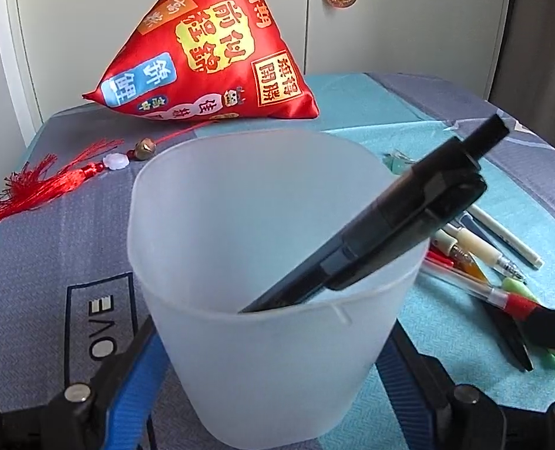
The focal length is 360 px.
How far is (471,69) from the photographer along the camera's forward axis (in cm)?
75.4

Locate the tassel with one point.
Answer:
(46,187)

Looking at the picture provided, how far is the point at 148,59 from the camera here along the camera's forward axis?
237 millimetres

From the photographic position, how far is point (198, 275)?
0.409ft

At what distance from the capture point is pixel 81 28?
485 millimetres

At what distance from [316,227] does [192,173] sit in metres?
0.047

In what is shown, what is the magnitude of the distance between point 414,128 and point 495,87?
0.719 m

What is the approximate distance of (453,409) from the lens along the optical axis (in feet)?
0.230

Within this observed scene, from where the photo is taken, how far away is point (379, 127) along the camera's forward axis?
330 millimetres

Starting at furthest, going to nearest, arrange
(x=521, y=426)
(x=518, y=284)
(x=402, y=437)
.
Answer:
(x=518, y=284), (x=402, y=437), (x=521, y=426)

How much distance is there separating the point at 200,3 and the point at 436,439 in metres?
0.307

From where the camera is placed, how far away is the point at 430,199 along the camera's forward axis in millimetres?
65

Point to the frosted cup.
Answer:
(272, 374)

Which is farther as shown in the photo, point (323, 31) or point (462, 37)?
point (462, 37)

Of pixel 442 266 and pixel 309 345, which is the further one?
pixel 442 266

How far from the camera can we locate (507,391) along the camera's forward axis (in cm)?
13.3

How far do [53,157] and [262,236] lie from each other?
26.2 cm

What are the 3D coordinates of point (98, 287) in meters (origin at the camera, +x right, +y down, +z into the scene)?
(-0.097, 0.034, 0.177)

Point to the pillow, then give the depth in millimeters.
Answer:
(210, 52), 257 millimeters

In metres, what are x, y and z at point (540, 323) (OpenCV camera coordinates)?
(0.124, 0.046, 0.132)
